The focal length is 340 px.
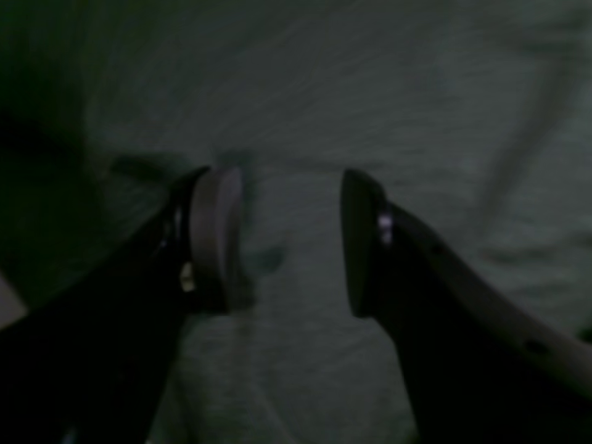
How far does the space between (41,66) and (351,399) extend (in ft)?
0.736

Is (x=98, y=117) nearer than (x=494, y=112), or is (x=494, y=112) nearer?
(x=98, y=117)

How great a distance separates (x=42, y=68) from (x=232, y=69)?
0.073 m

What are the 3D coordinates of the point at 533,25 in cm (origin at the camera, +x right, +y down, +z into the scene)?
(12.9, -10.7, 18.5)

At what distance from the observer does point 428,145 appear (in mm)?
180

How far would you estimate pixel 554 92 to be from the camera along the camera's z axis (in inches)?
7.81

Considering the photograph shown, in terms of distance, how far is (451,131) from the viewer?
0.182m

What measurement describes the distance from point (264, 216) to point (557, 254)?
200mm

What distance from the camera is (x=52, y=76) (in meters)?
0.128

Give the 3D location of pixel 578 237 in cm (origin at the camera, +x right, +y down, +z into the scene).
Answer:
(18.9, 1.1, 23.0)

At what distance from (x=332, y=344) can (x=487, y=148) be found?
139 mm

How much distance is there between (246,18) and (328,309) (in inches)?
5.76

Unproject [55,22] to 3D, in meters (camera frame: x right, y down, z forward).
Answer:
(-0.092, -0.076, 0.125)

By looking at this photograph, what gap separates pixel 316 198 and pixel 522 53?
13.9 centimetres

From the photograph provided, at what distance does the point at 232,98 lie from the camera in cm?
14.8

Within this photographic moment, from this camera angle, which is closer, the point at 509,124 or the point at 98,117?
the point at 98,117

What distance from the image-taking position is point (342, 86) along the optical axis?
0.529 ft

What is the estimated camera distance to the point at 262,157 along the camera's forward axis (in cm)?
15.8

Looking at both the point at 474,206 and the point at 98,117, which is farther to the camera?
the point at 474,206

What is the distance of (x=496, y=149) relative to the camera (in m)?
0.193

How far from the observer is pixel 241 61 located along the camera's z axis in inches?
5.76
